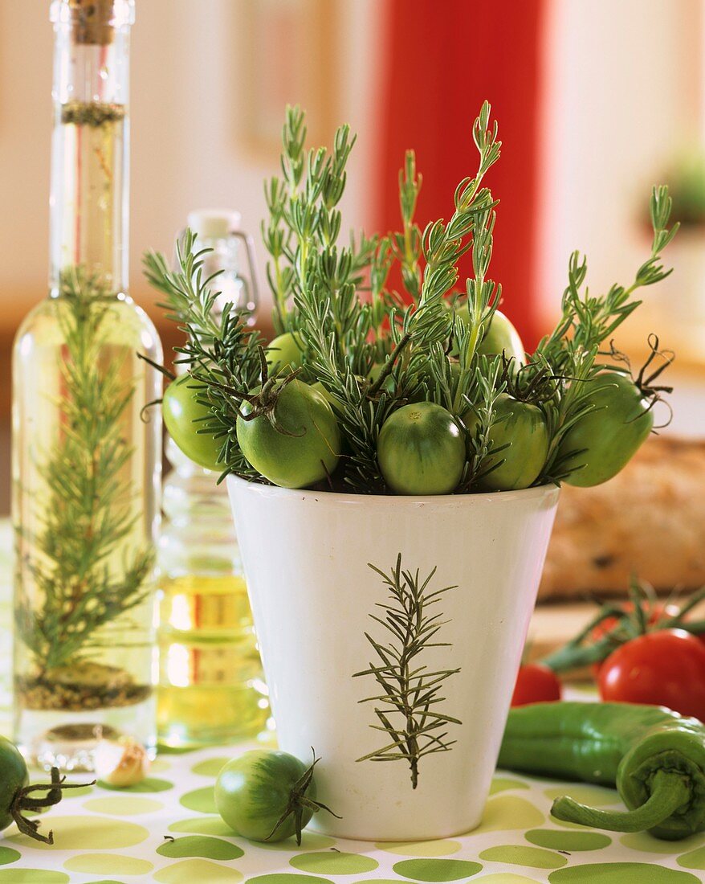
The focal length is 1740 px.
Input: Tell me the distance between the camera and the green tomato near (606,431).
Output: Looks like 68.1 cm.
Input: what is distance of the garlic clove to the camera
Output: Its depth is about 74.0 cm.
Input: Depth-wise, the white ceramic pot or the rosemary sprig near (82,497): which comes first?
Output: The white ceramic pot, I think.
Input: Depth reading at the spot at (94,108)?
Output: Estimated at 80.2 cm.
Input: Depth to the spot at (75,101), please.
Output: It's roughly 80.1 cm from the lens.
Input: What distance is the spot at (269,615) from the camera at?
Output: I'd estimate 68.6 cm.
